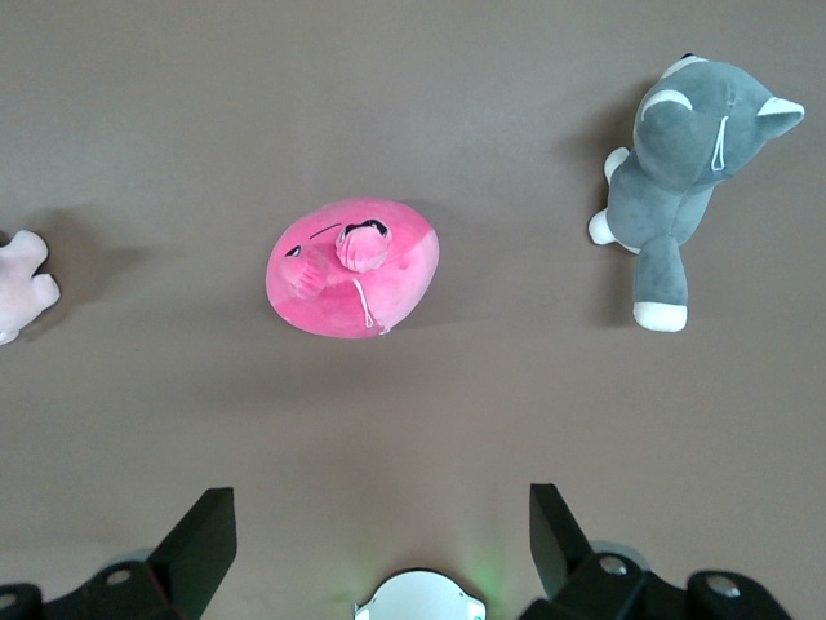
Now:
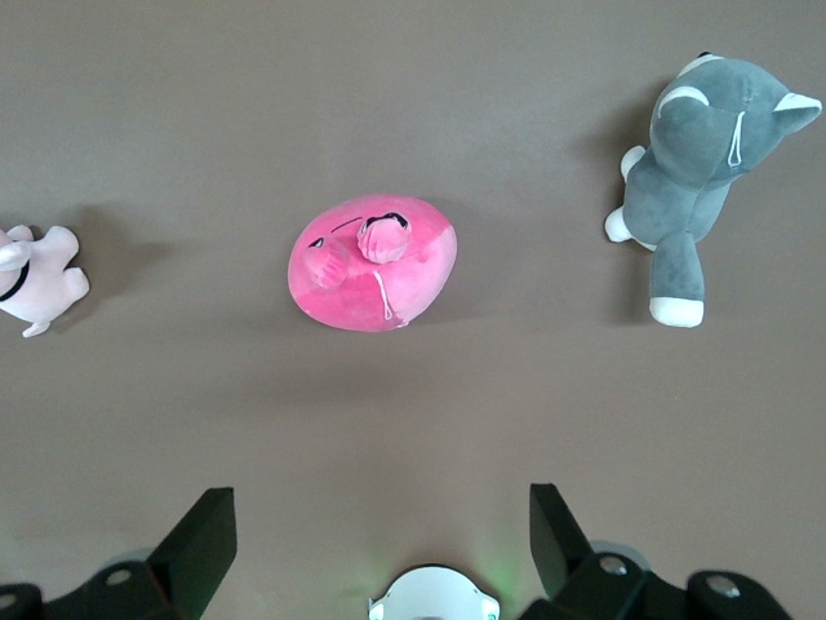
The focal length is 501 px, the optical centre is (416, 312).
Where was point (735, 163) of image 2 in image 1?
[718, 168]
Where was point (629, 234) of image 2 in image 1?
[612, 237]
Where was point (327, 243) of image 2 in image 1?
[304, 252]
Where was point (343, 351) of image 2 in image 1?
[325, 357]
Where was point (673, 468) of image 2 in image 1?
[656, 469]
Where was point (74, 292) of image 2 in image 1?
[43, 299]
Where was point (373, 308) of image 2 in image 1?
[353, 315]
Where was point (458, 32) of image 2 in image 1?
[439, 31]
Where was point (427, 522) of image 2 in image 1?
[412, 527]
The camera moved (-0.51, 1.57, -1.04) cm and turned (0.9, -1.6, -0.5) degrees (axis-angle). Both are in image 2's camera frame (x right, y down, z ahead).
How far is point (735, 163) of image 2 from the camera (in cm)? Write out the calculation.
Same point in image 1: (718, 168)
Lens distortion: small
Without the rotation = (718, 168) rotated by (-0.9, 1.6, 0.5) degrees = (737, 177)
Parallax in y = 177 - 163 = 14 px
Pixels from centre = 177 - 312 = -135 px
Depth = (focal length · move down - pixels from centre · move ahead) / parallax = (501 · 1.57 - (-135) · (-1.04)) / 14 = (786.57 - 140.4) / 14 = 646.17 / 14 = 46.2 cm
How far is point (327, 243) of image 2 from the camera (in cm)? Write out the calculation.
Same point in image 1: (304, 252)
Lens distortion: small
Without the rotation = (304, 252) rotated by (-0.9, 1.6, 0.5) degrees = (319, 259)
Parallax in y = 259 - 243 = 16 px
Pixels from centre = 259 - 312 = -53 px
Depth = (focal length · move down - pixels from centre · move ahead) / parallax = (501 · 1.57 - (-53) · (-1.04)) / 16 = (786.57 - 55.12) / 16 = 731.45 / 16 = 45.7 cm
